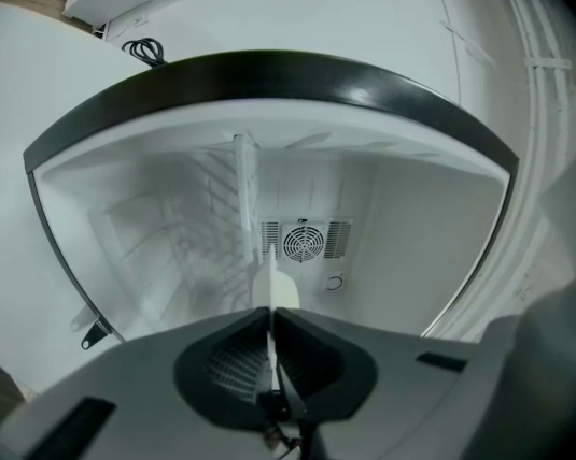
Which one is deeper in the image, the surface at (309, 296) or the surface at (348, 169)? Answer in a sentence.
Of the surface at (348, 169) and the surface at (309, 296), the more remote from the camera is the surface at (309, 296).
Say which is nearer to the lens: the surface at (314, 166) or the round fan vent. Answer in a sentence.
The nearer to the camera, of the surface at (314, 166) and the round fan vent, is the surface at (314, 166).
The surface at (404, 308) from the surface at (317, 189), distance? Answer in a sentence.
The vector from the surface at (404, 308) to the surface at (317, 189) has a length of 24.5cm.
